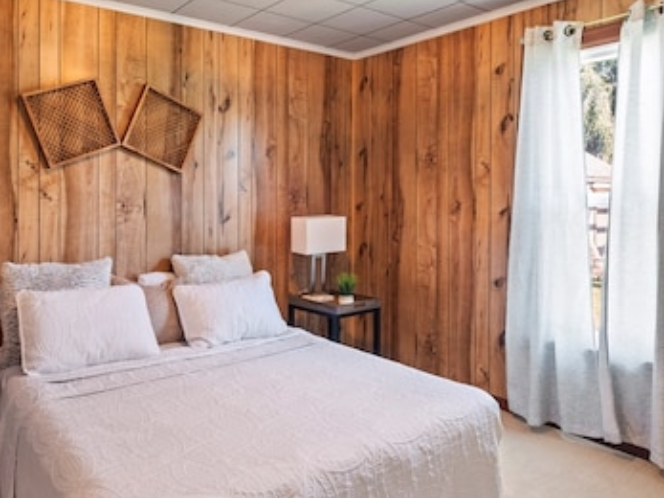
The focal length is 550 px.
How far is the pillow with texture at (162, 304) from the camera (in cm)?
301.0
